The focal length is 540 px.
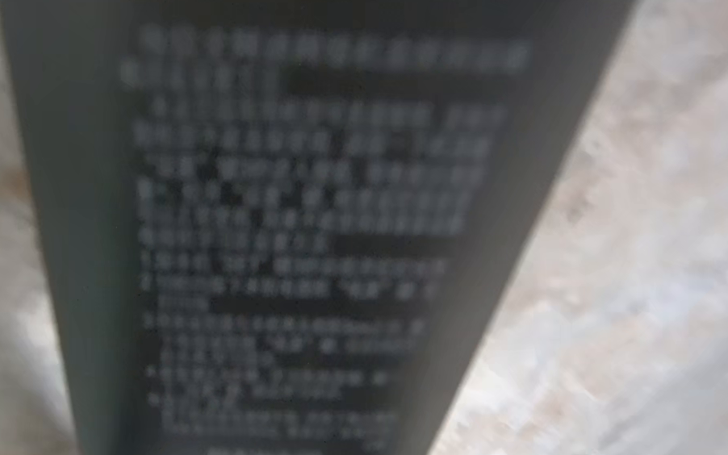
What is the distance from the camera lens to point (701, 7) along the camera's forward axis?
103 millimetres

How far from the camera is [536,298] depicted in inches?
5.03

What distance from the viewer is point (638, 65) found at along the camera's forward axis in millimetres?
102

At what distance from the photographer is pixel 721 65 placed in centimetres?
11.5

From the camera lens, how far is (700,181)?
0.442 feet

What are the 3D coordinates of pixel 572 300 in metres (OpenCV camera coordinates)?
(0.044, 0.015, 0.136)

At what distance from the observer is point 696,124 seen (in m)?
0.12

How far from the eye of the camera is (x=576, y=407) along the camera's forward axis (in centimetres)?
17.3

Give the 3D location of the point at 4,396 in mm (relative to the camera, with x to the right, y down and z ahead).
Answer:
(-49, 22, 65)

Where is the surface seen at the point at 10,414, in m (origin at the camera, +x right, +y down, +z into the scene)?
(-0.050, 0.025, 0.067)

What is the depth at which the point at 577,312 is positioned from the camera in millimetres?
141

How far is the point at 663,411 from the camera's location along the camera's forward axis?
21.2 centimetres
